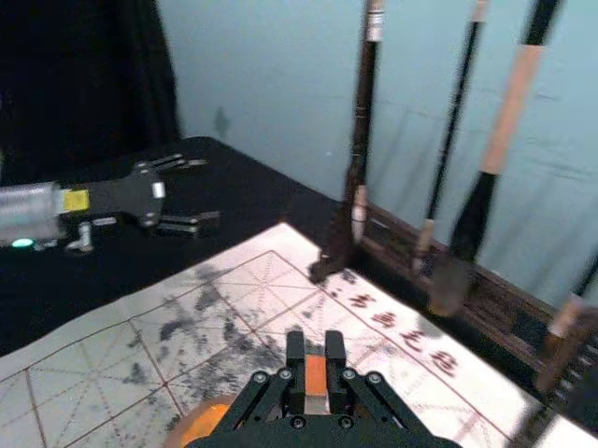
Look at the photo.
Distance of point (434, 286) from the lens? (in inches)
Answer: Maybe 12.5 inches.
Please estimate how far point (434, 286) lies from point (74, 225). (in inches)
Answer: My estimate is 13.4 inches.
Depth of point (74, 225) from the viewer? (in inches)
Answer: Looks like 13.9 inches.
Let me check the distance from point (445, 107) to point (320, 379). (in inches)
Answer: They're about 14.5 inches apart.
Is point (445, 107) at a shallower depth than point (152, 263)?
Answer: yes
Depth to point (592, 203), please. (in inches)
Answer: Roughly 13.4 inches from the viewpoint.
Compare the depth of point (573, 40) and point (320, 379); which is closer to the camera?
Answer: Point (320, 379) is closer to the camera.
